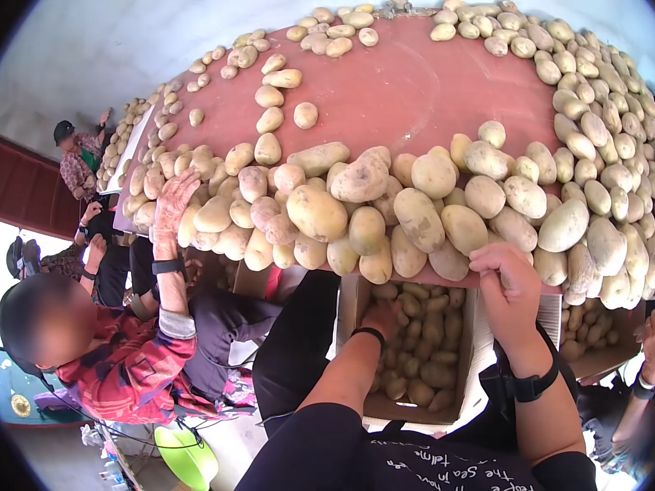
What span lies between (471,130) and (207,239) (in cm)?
53.4

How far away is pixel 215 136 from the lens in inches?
24.06

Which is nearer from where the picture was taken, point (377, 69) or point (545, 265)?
point (545, 265)

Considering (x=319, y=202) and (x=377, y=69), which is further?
(x=377, y=69)

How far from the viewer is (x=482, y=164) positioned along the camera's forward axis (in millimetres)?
282

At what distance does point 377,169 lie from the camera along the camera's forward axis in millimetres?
322

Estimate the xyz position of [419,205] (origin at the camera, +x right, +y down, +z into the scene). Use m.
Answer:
(0.115, -0.050, 0.300)

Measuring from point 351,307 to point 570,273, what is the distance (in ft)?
1.510

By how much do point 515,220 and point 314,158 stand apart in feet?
1.090

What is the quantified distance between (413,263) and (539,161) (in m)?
0.273

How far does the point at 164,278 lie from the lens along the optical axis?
413mm

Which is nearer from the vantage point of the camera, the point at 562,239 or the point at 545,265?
the point at 562,239

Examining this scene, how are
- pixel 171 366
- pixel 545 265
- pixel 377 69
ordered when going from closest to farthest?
pixel 545 265
pixel 171 366
pixel 377 69

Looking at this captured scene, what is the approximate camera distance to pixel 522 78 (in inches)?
13.15

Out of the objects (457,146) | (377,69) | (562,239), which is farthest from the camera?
(377,69)

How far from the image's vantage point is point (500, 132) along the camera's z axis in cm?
30.2

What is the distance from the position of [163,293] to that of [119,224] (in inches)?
27.43

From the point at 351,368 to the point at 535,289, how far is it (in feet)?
0.865

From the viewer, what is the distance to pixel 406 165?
359mm

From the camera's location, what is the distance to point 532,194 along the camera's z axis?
0.243 metres

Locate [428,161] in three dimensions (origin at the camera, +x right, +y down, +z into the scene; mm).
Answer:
(134, -112, 303)

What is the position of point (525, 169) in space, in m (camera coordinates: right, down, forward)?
(0.283, -0.108, 0.267)

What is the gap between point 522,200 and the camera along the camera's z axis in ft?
0.835
